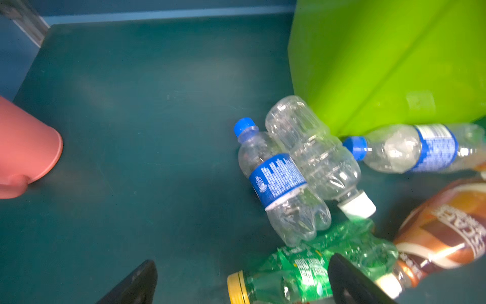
Q1. Measuring in pixels up from the bottom edge of the photo, is the green plastic bottle seen at (291, 279) at a lesser height than the blue-labelled bottle seen at (299, 214)?
A1. yes

Q2. A scan reads the image's pixels row by row starting from the bottom. Which does it reach first, the blue-labelled bottle seen at (299, 214) or the green plastic bottle seen at (291, 279)?
A2. the green plastic bottle

